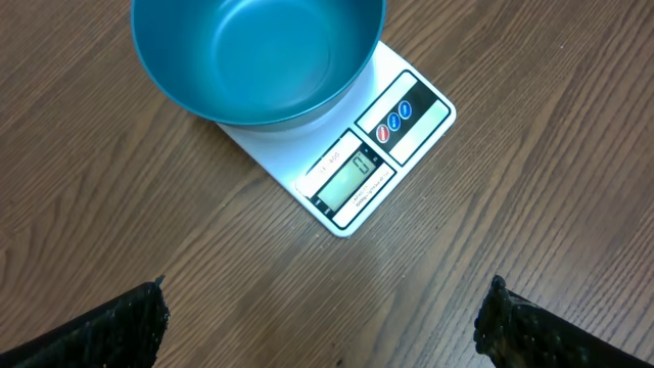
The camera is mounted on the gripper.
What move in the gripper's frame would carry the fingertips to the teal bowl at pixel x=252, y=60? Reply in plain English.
Using the gripper's own axes, the move from the fingertips to the teal bowl at pixel x=252, y=60 is 6.4 cm left, 4.3 cm up and 22.9 cm forward.

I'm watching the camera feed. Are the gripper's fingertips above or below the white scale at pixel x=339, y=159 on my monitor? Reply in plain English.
The gripper's fingertips appear below the white scale at pixel x=339, y=159 in the photo.

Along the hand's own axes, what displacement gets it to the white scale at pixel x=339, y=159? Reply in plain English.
Using the gripper's own axes, the move from the fingertips to the white scale at pixel x=339, y=159 is 1.0 cm right, 3.2 cm down and 18.9 cm forward.

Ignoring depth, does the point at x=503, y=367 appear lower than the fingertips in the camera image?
Yes.

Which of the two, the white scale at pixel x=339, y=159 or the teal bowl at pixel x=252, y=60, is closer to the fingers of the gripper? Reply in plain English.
Checking the white scale at pixel x=339, y=159 against the teal bowl at pixel x=252, y=60, the one nearer my gripper is the white scale.

